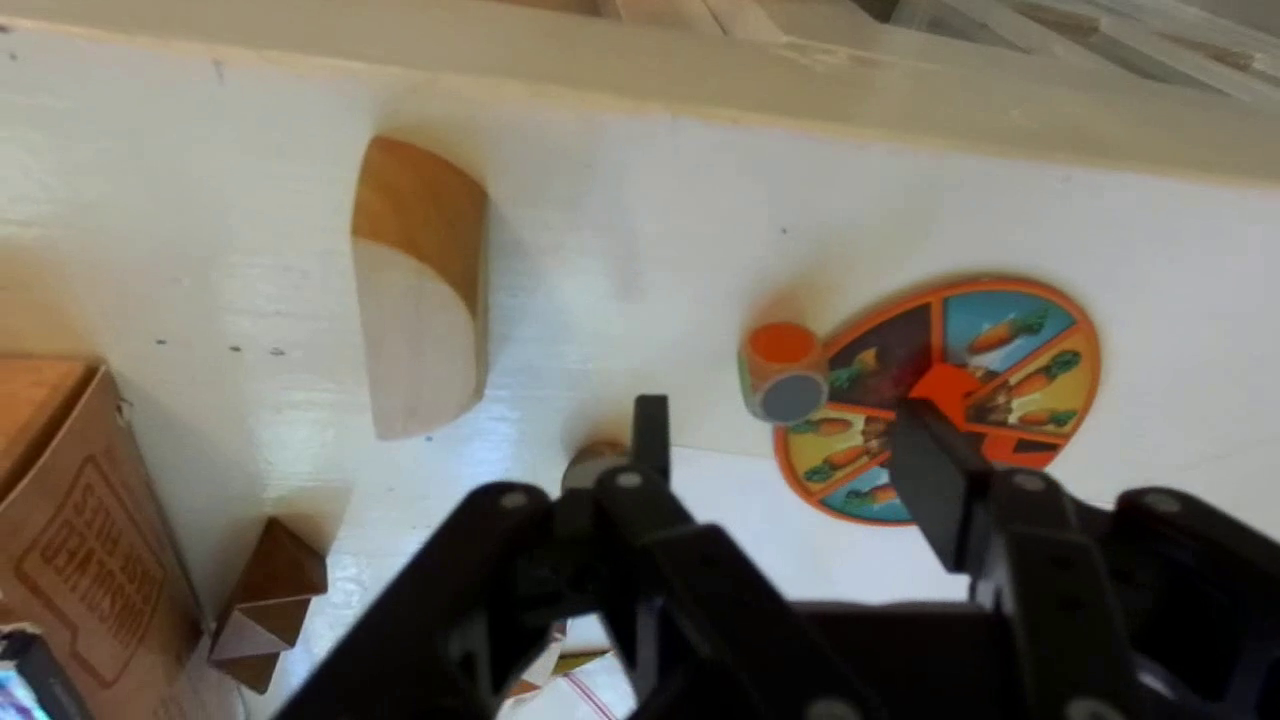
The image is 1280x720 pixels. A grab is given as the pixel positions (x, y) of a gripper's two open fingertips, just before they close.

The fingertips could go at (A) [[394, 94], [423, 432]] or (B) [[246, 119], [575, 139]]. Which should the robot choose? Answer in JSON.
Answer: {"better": "A", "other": "slips"}

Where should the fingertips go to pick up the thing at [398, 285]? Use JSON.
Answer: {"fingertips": [[323, 282], [532, 294]]}

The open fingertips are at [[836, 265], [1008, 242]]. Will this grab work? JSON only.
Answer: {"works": false, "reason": "misses"}

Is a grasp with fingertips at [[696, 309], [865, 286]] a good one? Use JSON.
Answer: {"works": false, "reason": "slips"}

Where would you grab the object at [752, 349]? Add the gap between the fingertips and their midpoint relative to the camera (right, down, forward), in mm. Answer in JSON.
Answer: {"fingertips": [[697, 365], [855, 348]], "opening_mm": 42, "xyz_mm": [34, -2, 190]}

